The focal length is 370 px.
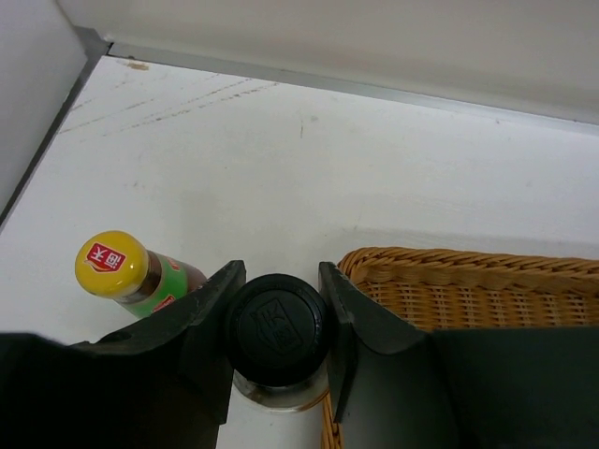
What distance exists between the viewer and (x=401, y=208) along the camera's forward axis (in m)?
0.39

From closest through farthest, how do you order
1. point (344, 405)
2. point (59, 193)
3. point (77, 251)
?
point (344, 405) < point (77, 251) < point (59, 193)

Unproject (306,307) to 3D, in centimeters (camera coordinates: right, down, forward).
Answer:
(0.4, 2.2, 10.5)

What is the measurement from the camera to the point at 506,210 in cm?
38.3

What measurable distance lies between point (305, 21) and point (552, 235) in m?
0.35

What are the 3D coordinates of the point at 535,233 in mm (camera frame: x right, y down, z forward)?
(250, 4, 372)

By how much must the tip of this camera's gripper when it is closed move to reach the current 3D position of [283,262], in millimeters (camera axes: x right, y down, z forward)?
(-5, 17, 222)

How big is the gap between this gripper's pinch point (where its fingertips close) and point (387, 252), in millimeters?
178

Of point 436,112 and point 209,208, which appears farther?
point 436,112

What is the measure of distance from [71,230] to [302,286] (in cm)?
37.6

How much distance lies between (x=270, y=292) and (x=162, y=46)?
0.49 m

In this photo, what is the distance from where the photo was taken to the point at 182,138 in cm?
43.2

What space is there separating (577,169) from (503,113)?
0.10m

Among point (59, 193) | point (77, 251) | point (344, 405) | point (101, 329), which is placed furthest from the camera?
point (59, 193)

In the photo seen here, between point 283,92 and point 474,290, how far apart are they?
0.31 metres

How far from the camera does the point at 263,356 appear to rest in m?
0.10

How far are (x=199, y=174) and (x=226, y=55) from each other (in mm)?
177

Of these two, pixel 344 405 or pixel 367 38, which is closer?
pixel 344 405

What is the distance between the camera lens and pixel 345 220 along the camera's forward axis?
38.5 centimetres

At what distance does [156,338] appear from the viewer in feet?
0.24

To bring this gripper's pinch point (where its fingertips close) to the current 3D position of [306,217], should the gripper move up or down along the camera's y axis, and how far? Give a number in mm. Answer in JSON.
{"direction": "up", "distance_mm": 30}

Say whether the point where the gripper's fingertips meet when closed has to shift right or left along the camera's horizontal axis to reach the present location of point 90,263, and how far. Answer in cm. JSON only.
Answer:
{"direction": "left", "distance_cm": 9.3}

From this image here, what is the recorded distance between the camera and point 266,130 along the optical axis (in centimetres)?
43.1

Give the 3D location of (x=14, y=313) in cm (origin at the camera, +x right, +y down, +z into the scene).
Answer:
(-28.0, 8.5, 36.3)

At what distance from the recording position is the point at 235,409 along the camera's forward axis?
32.4cm

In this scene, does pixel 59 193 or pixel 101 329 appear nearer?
pixel 101 329

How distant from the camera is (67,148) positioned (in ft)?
1.43
